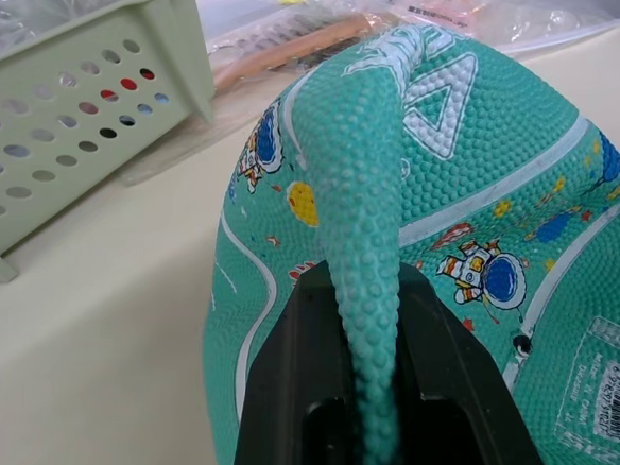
The range from the camera to pixel column 100, row 145 is 29 centimeters.
The range from the camera to pixel column 465, row 296 is 13 centimeters.
The range from the camera to pixel column 336, row 1 is 52 centimeters.
The range from the camera to pixel column 339, row 233 is 7 centimeters.
